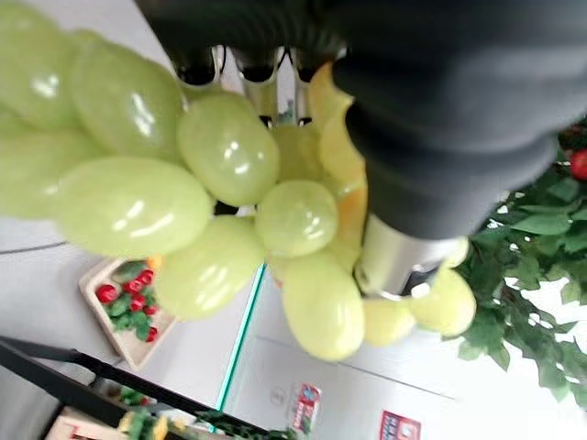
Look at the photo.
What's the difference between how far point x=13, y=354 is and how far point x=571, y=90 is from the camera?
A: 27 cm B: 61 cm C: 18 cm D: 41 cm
B
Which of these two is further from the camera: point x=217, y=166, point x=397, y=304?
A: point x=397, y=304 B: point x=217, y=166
A
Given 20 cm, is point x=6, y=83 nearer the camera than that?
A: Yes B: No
A
